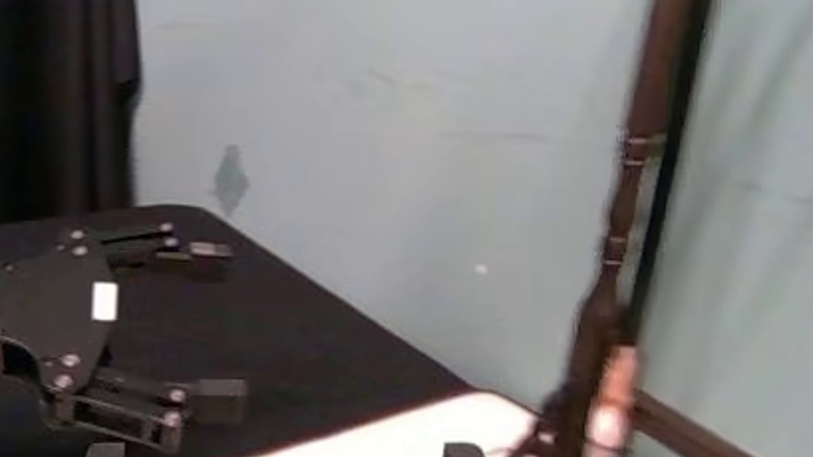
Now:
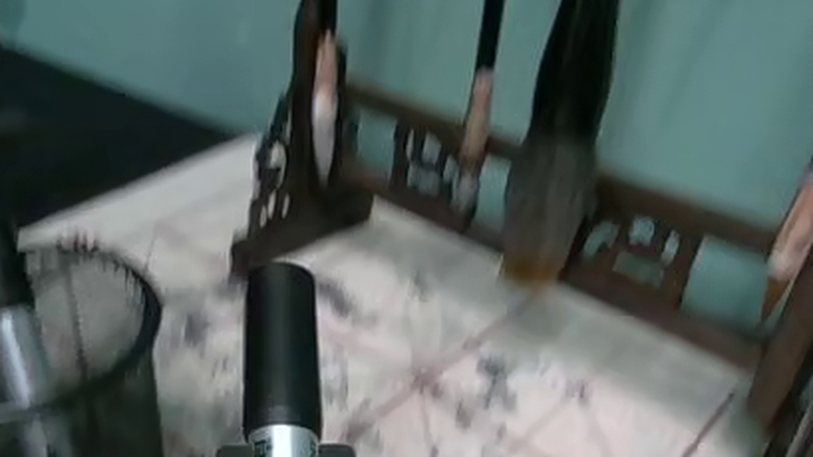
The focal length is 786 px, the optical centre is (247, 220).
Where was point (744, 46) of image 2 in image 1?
out of view
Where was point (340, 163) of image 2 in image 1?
out of view
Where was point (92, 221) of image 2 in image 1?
out of view
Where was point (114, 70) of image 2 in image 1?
[327, 278]
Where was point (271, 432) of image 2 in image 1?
out of view
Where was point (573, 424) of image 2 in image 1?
out of view
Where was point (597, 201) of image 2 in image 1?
out of view
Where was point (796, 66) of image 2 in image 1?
out of view
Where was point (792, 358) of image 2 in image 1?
out of view
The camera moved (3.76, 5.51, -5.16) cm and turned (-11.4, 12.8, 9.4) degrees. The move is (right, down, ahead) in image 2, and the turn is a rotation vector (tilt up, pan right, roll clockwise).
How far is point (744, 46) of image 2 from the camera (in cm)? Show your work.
Match in image 1: out of view, so can't triangulate
Estimated depth ≈ 35.1 cm
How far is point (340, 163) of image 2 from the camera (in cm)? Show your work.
Match in image 1: out of view, so can't triangulate
Estimated depth ≈ 41.3 cm
